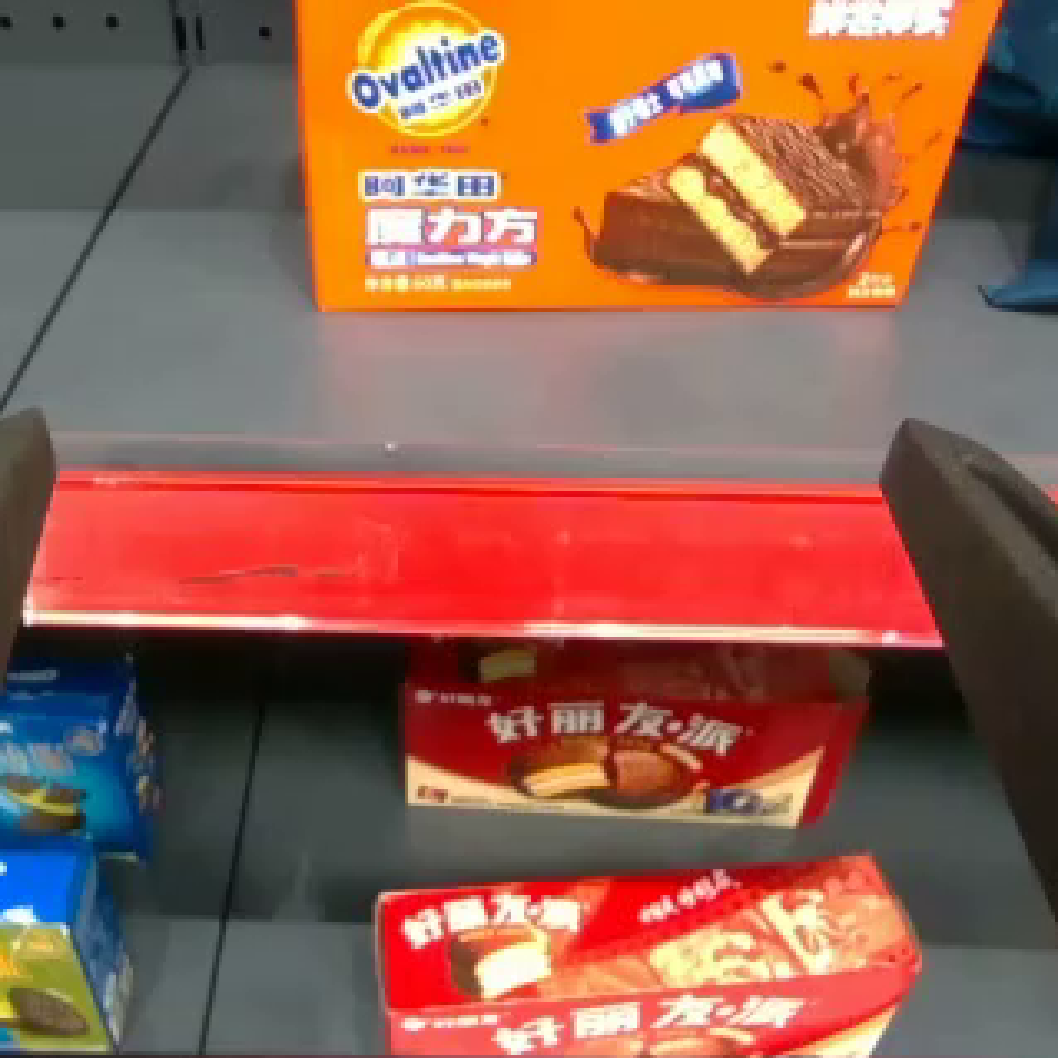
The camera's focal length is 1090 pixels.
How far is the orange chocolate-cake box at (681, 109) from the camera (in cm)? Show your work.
Physical size ≈ 17.0 cm
Edges: (304, 114), (964, 107)
Size in pixels = √((964 − 304)² + (114 − 107)²) = 660 px
Depth = focal length × physical size / size in pixels = 1090 × 17.0 / 660 = 28.1 cm
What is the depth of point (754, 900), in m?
0.489
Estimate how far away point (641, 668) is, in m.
0.590
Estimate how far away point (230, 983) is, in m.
0.573
